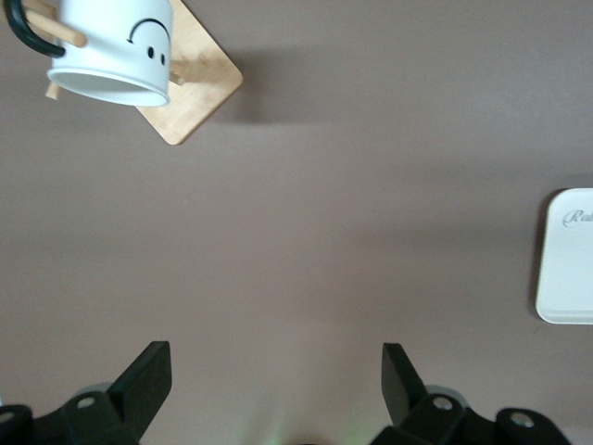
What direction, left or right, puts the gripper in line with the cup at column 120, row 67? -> The answer is left.
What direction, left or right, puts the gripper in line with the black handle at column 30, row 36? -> The answer is left.
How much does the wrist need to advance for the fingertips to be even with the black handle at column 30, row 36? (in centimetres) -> 10.9 cm.
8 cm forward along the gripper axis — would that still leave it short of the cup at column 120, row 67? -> yes
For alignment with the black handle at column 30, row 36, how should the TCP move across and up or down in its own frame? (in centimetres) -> It's 18.4 cm to the left and 19.0 cm up in the gripper's frame.
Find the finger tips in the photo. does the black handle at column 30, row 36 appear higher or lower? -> The black handle at column 30, row 36 is higher in the photo.
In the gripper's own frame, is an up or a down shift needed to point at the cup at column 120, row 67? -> To aim directly at the cup at column 120, row 67, the end effector must shift, in its own frame, up.
